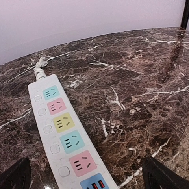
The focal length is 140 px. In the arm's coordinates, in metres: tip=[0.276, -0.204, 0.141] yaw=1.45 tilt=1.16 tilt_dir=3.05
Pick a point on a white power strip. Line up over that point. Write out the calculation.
White power strip: pixel (60, 134)
Where the gripper would land: (93, 180)
Offset right in the image ≈ -0.053 m
Offset up in the image ≈ 0.079 m
Image right, in the arm's axes = (cos(yaw), sin(yaw)) = (cos(1.45), sin(1.45)) = (0.121, 0.993)
Image up, in the arm's axes = (-sin(yaw), cos(yaw)) = (-0.993, 0.121)
Move = offset right * image right + offset up * image up = -0.053 * (0.121, 0.993) + 0.079 * (-0.993, 0.121) = (-0.085, -0.043) m
Goal = tip + move = (0.276, -0.204) + (-0.085, -0.043) = (0.191, -0.247) m
Length of the move = sqrt((-0.085)^2 + (-0.043)^2) = 0.095 m
Lined up already (within 0.02 m)? 0.095 >= 0.02, so no
